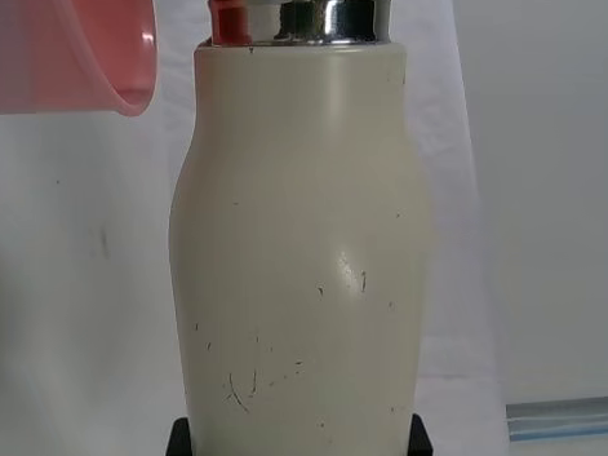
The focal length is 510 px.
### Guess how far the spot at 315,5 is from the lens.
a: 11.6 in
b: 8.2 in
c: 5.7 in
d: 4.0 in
d

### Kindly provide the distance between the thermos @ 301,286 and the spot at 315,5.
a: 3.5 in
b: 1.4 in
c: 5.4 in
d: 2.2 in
d

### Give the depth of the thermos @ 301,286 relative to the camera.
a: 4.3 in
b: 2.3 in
a

